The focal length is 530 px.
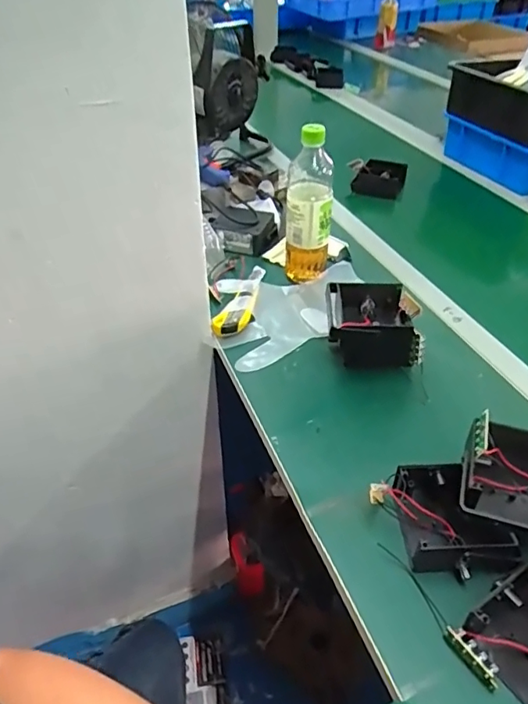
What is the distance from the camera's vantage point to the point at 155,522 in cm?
88.3

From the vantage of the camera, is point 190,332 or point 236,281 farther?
point 236,281

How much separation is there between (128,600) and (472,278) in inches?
38.02

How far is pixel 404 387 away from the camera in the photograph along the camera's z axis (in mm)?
633

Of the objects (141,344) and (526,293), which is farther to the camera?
(526,293)

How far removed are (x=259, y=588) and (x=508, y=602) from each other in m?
0.79

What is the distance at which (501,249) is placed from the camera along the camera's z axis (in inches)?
42.51

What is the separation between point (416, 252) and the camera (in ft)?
3.71

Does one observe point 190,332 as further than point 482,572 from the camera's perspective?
Yes

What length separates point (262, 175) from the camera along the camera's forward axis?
100.2 cm

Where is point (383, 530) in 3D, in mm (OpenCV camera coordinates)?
(110, 163, 485)

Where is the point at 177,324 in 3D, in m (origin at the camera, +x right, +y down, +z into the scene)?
(-0.113, -0.036, 0.695)

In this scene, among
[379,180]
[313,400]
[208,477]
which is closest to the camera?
[313,400]

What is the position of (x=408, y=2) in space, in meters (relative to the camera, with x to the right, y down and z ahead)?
(0.571, -1.386, 2.105)

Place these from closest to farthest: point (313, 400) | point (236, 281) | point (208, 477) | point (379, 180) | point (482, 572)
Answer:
point (482, 572) < point (313, 400) < point (236, 281) < point (208, 477) < point (379, 180)

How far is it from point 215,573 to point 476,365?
72.4 centimetres

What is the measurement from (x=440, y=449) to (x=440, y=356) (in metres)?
0.13

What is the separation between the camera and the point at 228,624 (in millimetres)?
1111

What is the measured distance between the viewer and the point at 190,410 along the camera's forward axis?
0.78 metres

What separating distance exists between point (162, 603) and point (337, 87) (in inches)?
57.78

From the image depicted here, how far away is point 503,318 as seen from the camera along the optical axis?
118.1 cm

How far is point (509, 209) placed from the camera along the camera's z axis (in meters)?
1.06

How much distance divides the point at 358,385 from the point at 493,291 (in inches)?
26.30
